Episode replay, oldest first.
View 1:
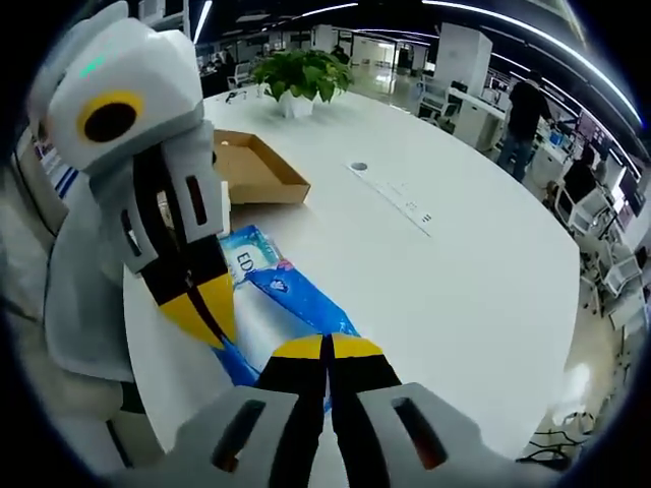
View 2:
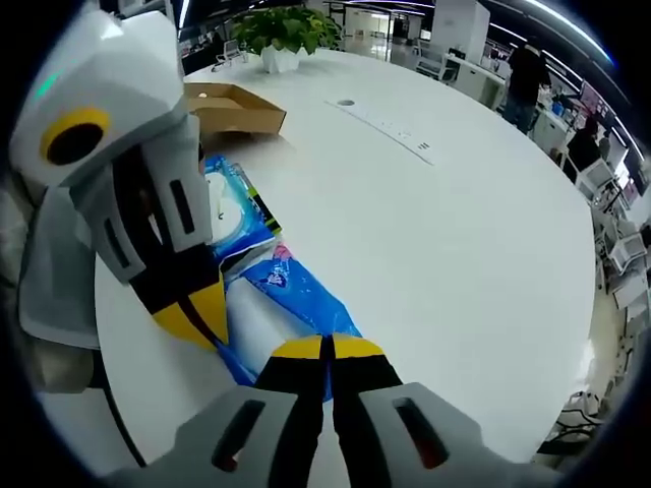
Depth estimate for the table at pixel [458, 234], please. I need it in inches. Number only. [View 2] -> 8.7
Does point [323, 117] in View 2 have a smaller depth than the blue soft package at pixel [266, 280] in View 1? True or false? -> False
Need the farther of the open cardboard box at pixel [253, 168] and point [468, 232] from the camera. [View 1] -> open cardboard box at pixel [253, 168]
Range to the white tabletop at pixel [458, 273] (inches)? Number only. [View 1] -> 12.3
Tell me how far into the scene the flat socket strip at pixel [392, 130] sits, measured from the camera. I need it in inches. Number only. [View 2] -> 13.4
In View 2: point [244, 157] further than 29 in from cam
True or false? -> False
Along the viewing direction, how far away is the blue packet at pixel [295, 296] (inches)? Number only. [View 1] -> 5.9
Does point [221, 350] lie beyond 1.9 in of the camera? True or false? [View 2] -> True
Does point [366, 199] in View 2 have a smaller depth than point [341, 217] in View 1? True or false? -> True
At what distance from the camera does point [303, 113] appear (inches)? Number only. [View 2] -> 15.0
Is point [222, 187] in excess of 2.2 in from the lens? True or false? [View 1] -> True
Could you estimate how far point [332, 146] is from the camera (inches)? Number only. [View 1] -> 22.6
